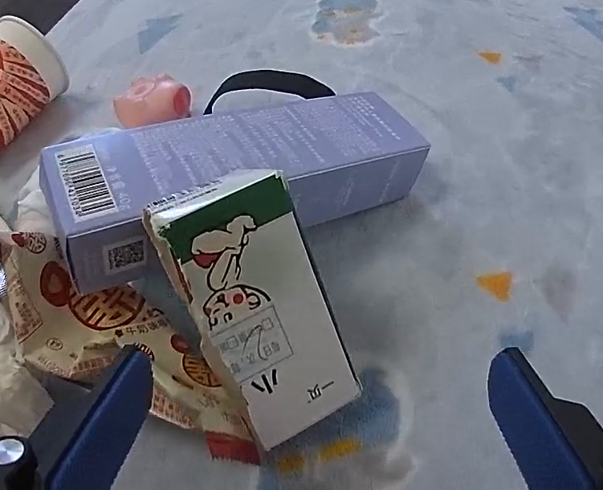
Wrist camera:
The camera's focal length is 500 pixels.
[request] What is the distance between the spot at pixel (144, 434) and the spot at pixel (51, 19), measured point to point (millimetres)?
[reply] 696mm.
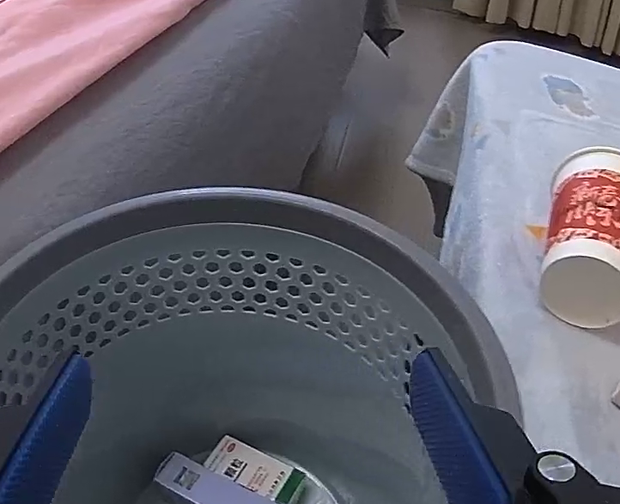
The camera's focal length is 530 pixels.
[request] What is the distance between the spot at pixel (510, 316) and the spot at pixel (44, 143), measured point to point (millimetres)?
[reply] 301mm.
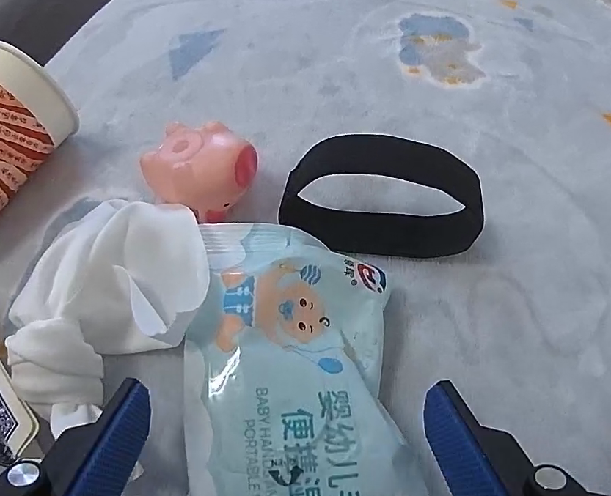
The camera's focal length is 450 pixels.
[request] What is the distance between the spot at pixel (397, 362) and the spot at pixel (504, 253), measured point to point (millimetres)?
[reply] 59mm.
